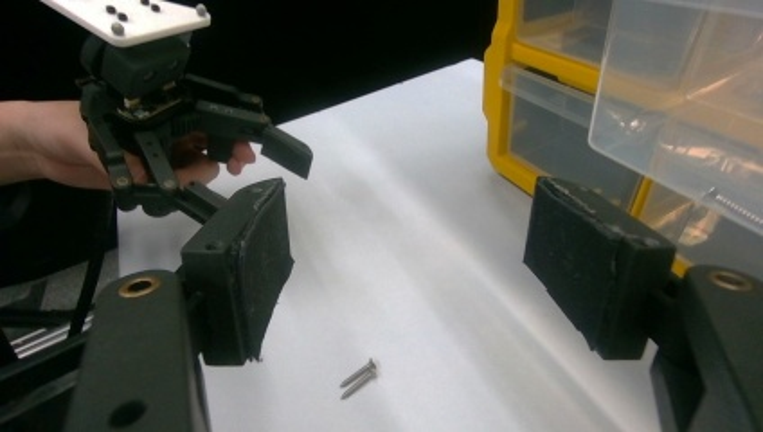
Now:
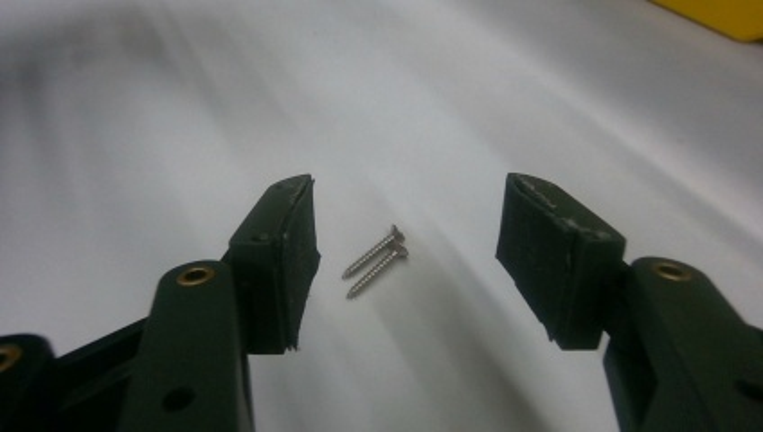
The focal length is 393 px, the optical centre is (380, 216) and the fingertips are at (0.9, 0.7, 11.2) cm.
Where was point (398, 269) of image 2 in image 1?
[371, 383]
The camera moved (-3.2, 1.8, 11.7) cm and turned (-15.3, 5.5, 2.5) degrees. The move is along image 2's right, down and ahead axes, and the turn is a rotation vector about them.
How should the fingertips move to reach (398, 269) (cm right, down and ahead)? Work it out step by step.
In image 1: (371, 383)
Lens distortion: small
With the camera's turn undone = (371, 383) rotated by (15.3, -5.5, -2.5) degrees = (339, 271)
Shift in x = 339 - 398 = -59 px
Pixels from centre = 339 - 380 = -41 px
Depth = (focal length * move right - pixels from centre * move ahead) / shift = (393 * (-3.2) - (-41) * 11.7) / (-59) = (-1257.6 - (-479.7)) / (-59) = -777.9 / (-59) = 13.2 cm
Right of the camera = (x - centre x) * depth / focal length = (398 - 380) * 13.2 / 393 = 0.6 cm
Down from the camera = (y - centre y) * depth / focal length = (269 - 216) * 13.2 / 393 = 1.8 cm
From the fingertips = (right, down, depth) - fingertips = (0.6, 1.8, 13.2) - (0.9, 0.7, 11.2) = (-0.3, 1.1, 2.0) cm
Would closing now pinch that exact spot? no
